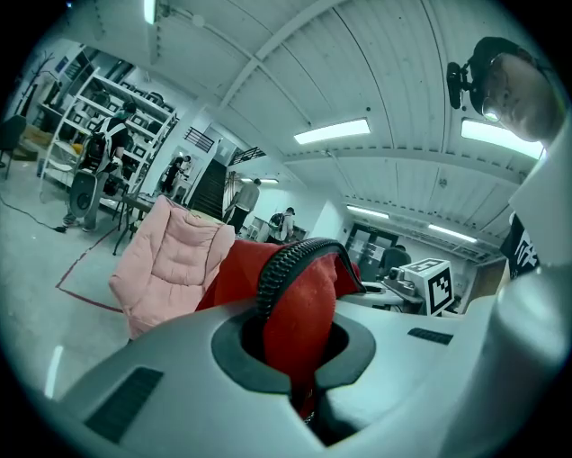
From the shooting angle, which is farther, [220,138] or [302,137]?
[220,138]

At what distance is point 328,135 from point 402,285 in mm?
2101

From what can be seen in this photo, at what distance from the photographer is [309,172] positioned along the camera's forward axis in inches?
147.97

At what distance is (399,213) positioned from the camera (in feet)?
9.813

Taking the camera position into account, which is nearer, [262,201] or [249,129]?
[249,129]

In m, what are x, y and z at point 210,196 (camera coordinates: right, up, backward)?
(-3.006, 1.279, -4.900)

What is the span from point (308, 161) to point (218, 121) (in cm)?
628.1

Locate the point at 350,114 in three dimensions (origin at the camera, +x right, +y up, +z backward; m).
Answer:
(0.900, 1.602, -1.461)

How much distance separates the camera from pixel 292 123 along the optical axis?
2182 millimetres

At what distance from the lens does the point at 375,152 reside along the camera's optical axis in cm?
179.4

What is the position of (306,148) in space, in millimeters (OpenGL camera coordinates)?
(454, 1825, -2774)

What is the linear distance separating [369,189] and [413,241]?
9.915 feet

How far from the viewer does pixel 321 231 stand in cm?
402.6

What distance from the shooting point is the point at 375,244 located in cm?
477.6

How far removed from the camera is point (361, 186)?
3.138 meters

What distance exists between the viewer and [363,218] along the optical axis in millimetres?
4689

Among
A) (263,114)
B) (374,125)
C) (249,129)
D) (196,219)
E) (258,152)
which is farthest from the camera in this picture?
(258,152)

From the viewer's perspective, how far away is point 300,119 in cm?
198.7

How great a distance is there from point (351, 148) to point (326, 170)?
1.139m

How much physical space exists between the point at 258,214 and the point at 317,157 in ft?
11.036

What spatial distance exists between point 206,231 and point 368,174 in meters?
3.093

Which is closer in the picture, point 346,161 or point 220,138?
point 346,161

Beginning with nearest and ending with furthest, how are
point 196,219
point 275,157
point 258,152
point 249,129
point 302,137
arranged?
1. point 196,219
2. point 302,137
3. point 249,129
4. point 275,157
5. point 258,152
